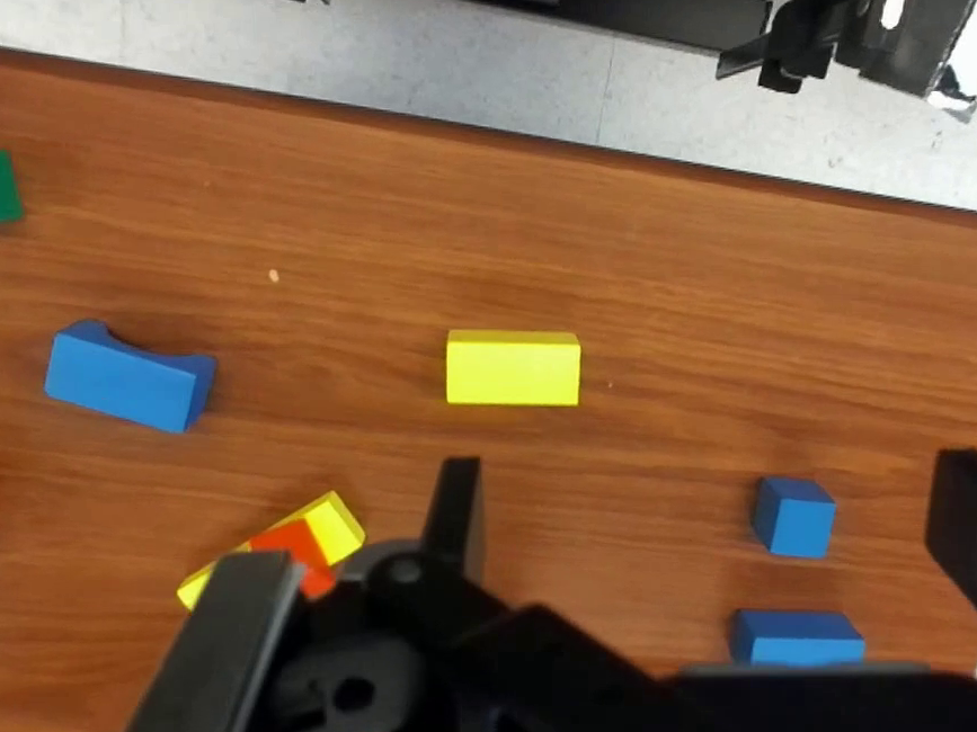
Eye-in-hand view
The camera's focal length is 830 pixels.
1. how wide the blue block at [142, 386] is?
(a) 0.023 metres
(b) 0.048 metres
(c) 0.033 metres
(c)
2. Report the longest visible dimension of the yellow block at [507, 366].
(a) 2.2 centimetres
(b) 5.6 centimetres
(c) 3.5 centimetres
(b)
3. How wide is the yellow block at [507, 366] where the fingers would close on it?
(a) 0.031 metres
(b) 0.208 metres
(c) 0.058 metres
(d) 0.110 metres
(a)
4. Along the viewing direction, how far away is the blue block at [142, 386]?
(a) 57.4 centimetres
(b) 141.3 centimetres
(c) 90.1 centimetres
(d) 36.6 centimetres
(d)
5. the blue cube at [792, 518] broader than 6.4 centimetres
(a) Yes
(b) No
(b)
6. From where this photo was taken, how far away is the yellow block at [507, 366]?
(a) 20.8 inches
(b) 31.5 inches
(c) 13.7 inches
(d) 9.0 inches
(c)
